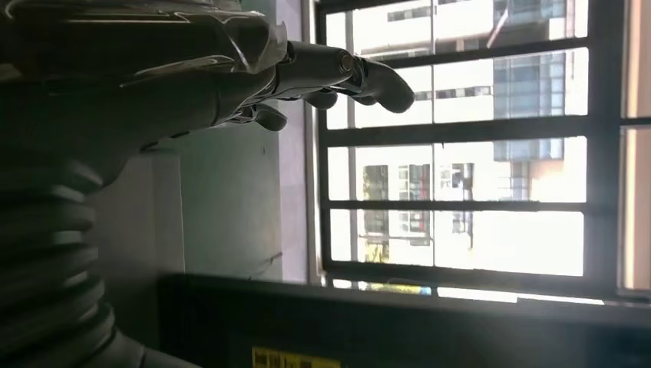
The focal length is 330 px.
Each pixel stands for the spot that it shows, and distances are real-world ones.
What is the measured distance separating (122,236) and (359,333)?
25.6 centimetres

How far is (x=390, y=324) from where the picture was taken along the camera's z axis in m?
0.288

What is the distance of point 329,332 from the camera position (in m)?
0.307

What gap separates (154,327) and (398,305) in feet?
0.925

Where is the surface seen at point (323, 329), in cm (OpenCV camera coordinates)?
(-0.2, 13.3, 30.9)

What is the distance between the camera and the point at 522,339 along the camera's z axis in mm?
257

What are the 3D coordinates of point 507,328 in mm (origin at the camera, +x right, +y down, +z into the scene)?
(144, 112, 260)

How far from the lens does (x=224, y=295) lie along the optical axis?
1.143ft

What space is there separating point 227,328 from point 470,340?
23.6cm

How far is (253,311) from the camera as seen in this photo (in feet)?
1.101

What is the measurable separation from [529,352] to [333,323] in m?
0.159

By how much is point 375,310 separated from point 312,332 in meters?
0.066

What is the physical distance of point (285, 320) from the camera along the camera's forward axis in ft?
1.058

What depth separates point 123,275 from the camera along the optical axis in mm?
341

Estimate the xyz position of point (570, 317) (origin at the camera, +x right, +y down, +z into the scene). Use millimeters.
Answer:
(185, 99, 248)

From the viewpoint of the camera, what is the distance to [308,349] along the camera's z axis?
0.315 meters

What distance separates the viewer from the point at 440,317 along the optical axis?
0.900 feet
